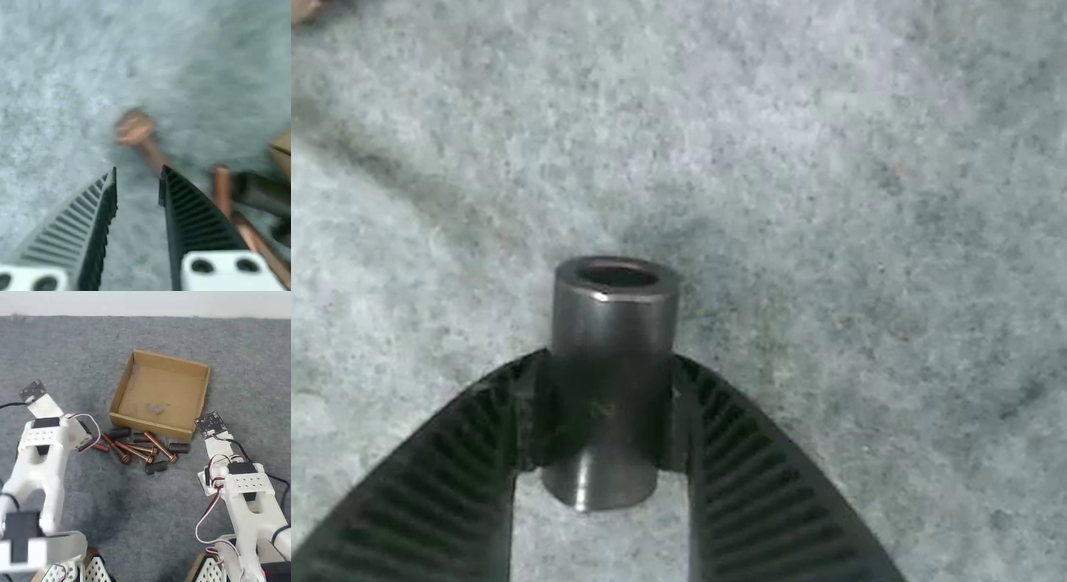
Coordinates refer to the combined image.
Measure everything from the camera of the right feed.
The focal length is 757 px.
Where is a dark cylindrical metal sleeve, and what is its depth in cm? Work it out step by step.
Position in the image: (617, 330)
Edges: (607, 509), (614, 255)
Size in the image = √((614 − 607)² + (509 − 255)²) = 254 px
True size ≈ 3.9 cm
Distance from the camera = focal length × true size ÷ size in the image = 757 × 3.9 ÷ 254 = 11.6 cm
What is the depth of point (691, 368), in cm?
12.5
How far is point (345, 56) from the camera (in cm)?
11.8
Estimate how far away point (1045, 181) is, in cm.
13.0
